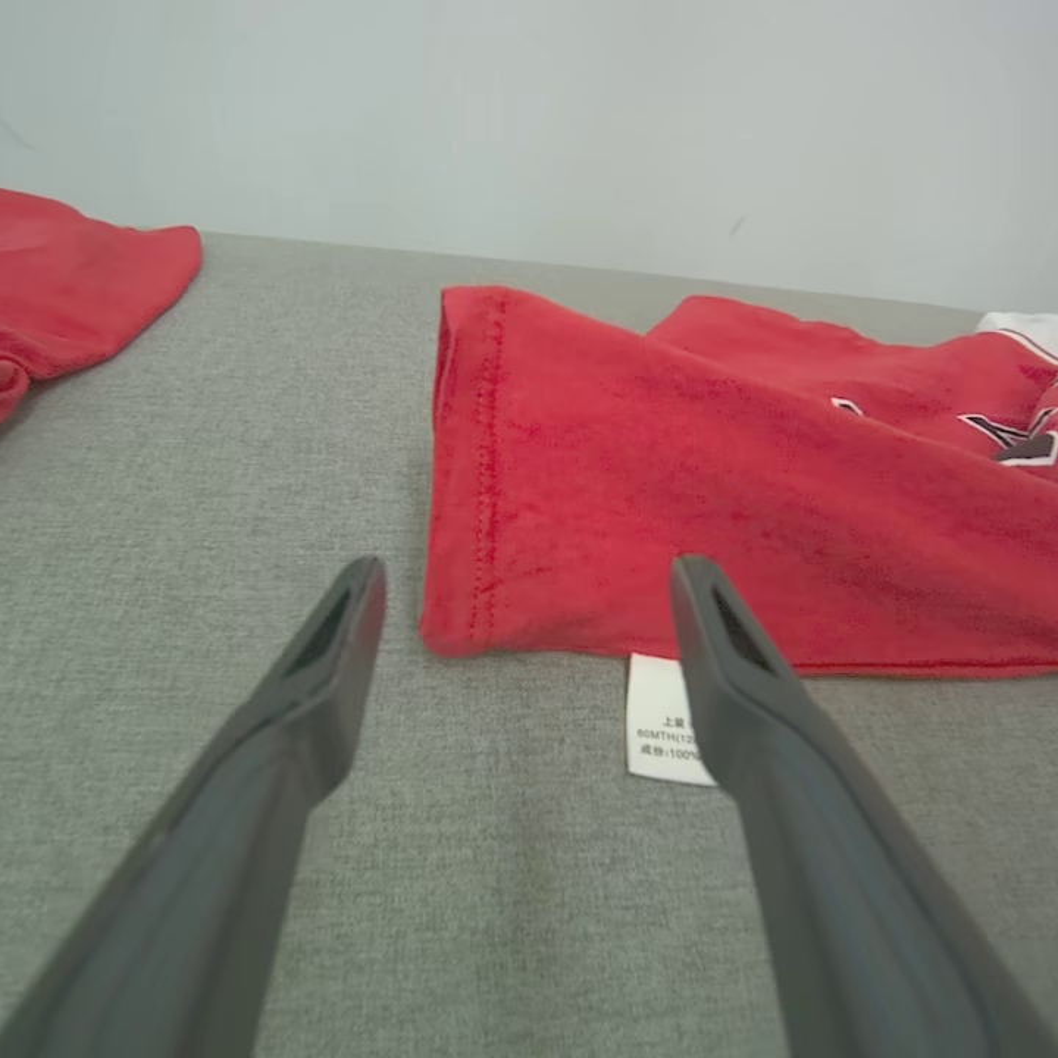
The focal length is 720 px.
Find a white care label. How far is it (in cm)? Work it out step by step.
Location: (664, 751)
Edges: (634, 656), (673, 781)
Size in the image = √((673 - 634)² + (781 - 656)²) = 131 px
Physical size ≈ 3.1 cm
Distance = focal length × physical size / size in the image = 720 × 3.1 / 131 = 17.0 cm
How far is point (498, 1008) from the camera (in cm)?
12.9
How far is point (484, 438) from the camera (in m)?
0.17
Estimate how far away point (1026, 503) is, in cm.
19.4
